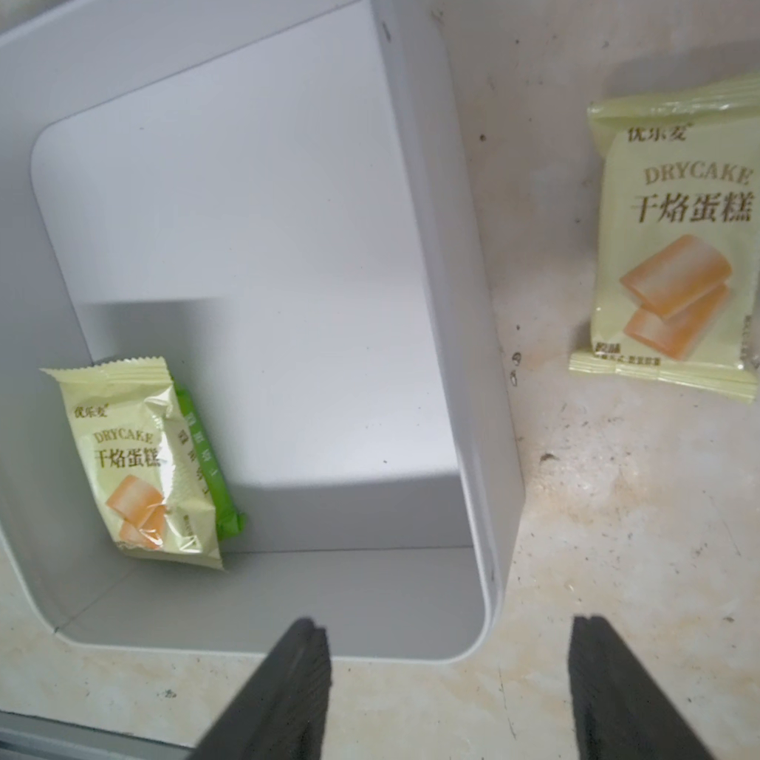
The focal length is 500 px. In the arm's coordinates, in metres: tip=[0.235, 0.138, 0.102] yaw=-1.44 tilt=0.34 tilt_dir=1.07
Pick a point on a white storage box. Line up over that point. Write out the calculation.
White storage box: pixel (178, 176)
Going straight down, the gripper lands at: (494, 507)
Error right in the picture ≈ -0.132 m
Error up in the picture ≈ 0.078 m
Picture right, in the arm's axes = (cos(yaw), sin(yaw)) = (cos(-1.44), sin(-1.44)) = (0.130, -0.991)
Picture up, in the arm's axes = (-sin(yaw), cos(yaw)) = (0.991, 0.130)
Move = error right · picture right + error up · picture up = -0.132 · (0.130, -0.991) + 0.078 · (0.991, 0.130) = (0.060, 0.141) m
Goal = tip + move = (0.235, 0.138) + (0.060, 0.141) = (0.295, 0.279) m
Length of the move = √(0.060² + 0.141²) = 0.153 m
Lined up before the move (within 0.02 m)? 0.153 ≥ 0.02, so no
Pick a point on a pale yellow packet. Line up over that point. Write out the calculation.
Pale yellow packet: pixel (139, 453)
Going straight down, the gripper lands at: (494, 507)
Error right in the picture ≈ -0.138 m
Error up in the picture ≈ -0.015 m (measured parallel to the ground, though from here the point appears above the landing spot)
Picture right, in the arm's axes = (cos(yaw), sin(yaw)) = (cos(-1.44), sin(-1.44)) = (0.130, -0.991)
Picture up, in the arm's axes = (-sin(yaw), cos(yaw)) = (0.991, 0.130)
Move = error right · picture right + error up · picture up = -0.138 · (0.130, -0.991) + (-0.015) · (0.991, 0.130) = (-0.033, 0.135) m
Goal = tip + move = (0.235, 0.138) + (-0.033, 0.135) = (0.202, 0.273) m
Length of the move = √((-0.033)² + 0.135²) = 0.139 m
Lined up before the move (within 0.02 m)? 0.139 ≥ 0.02, so no
